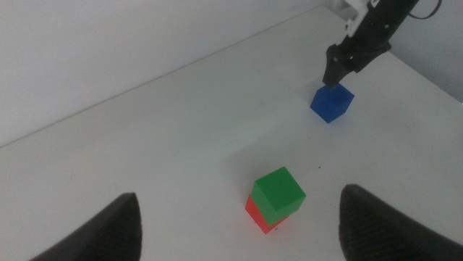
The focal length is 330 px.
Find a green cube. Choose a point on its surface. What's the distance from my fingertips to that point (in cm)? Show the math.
Where the fingertips would meet: at (245, 211), depth ≈ 11.9 cm
Green cube: at (277, 194), depth ≈ 42.4 cm
Forward = object depth - fingertip depth = 42.4 - 11.9 = 30.5 cm
Right of the fingertips ≈ 5.1 cm
Down from the fingertips ≈ 5.2 cm
Total distance = sqrt(forward^2 + right^2 + down^2) = sqrt(30.5^2 + 5.1^2 + 5.2^2) = 31.4 cm
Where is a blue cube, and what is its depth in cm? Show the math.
Location: (333, 98)
Edge pixels: (319, 114), (344, 87)
Apparent size = sqrt((344 - 319)^2 + (114 - 87)^2) = 37 px
Physical size ≈ 6.9 cm
Distance from the camera = focal length * physical size / apparent size = 330 * 6.9 / 37 = 61.5 cm
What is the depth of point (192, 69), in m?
0.710
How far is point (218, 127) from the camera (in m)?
0.619
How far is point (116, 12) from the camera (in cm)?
51.0
